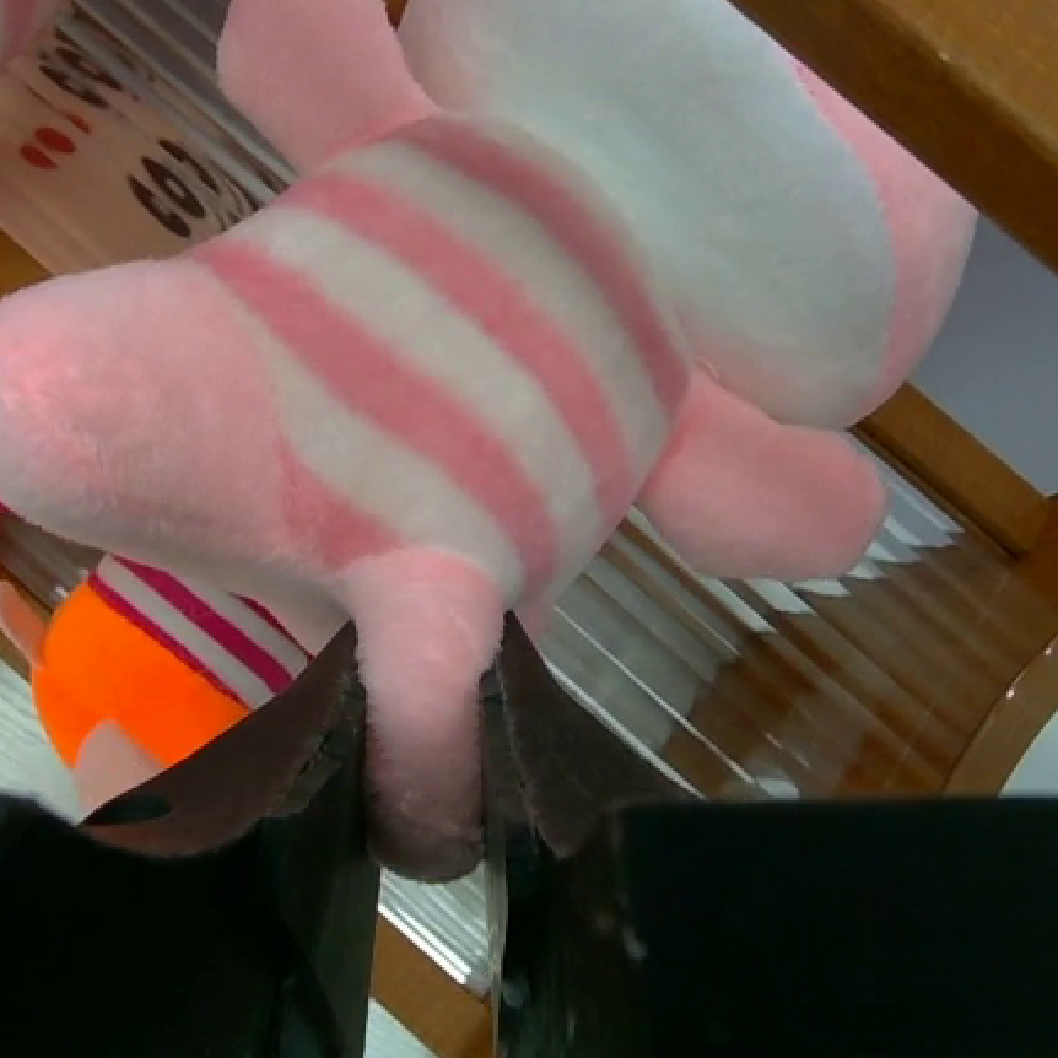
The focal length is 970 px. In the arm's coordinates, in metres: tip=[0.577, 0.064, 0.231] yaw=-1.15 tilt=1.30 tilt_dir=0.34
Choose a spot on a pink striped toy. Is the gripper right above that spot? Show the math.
Pink striped toy: at (592, 266)
Going straight down, the gripper lands at: (435, 626)
Gap right in the image ~ 0.015 m
Gap up in the image ~ 0.045 m
Image right, in the arm's axes = (cos(yaw), sin(yaw)) = (cos(-1.15), sin(-1.15)) = (0.408, -0.913)
Image up, in the arm's axes = (-sin(yaw), cos(yaw)) = (0.913, 0.408)
Move = gap right * image right + gap up * image up = 0.015 * (0.408, -0.913) + 0.045 * (0.913, 0.408) = (0.047, 0.005) m
Goal = tip + move = (0.577, 0.064) + (0.047, 0.005) = (0.624, 0.069) m
Length of the move = sqrt(0.047**2 + 0.005**2) = 0.047 m
Lined up (within 0.02 m)? 0.047 >= 0.02, so no
